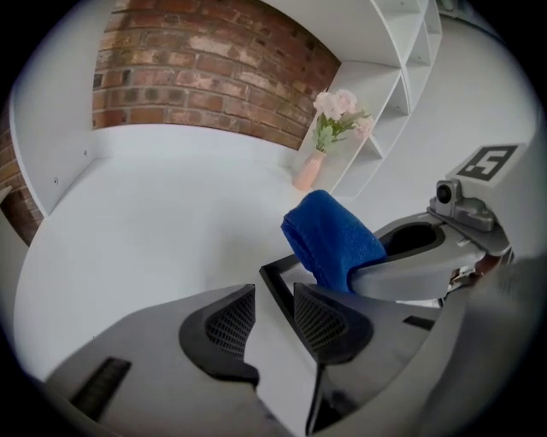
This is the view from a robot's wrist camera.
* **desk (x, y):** (155, 212)
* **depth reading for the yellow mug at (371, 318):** not visible
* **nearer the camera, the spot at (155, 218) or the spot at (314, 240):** the spot at (314, 240)
